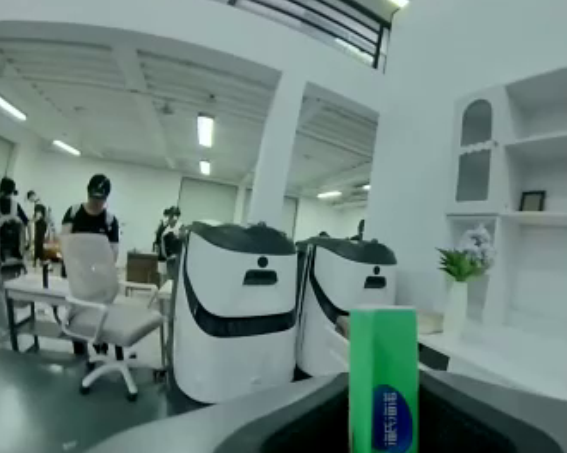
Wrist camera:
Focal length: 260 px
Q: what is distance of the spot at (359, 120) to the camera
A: 2.91 m
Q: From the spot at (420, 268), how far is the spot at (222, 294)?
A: 1.19 m
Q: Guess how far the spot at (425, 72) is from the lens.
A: 1.73 m
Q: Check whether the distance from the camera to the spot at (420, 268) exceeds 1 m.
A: Yes
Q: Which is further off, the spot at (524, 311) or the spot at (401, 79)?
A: The spot at (401, 79)
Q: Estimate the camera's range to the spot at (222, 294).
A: 1.17 m
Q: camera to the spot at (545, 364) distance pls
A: 0.44 m
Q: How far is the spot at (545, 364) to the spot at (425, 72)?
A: 2.16 m
